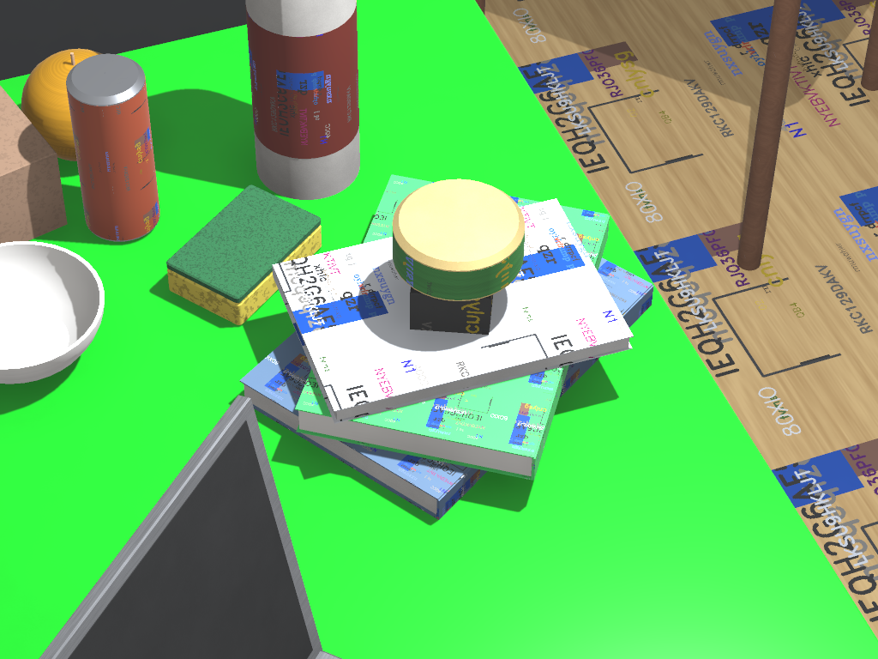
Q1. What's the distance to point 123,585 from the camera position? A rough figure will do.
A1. 4 feet

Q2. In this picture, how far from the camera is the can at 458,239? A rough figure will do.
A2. 5 feet

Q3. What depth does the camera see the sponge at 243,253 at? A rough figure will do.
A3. 5 feet

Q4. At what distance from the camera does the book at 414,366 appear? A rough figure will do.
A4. 5 feet

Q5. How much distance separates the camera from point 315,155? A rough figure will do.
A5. 5 feet

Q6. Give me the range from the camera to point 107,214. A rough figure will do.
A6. 5 feet

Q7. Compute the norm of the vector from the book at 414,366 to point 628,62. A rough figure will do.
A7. 5 feet

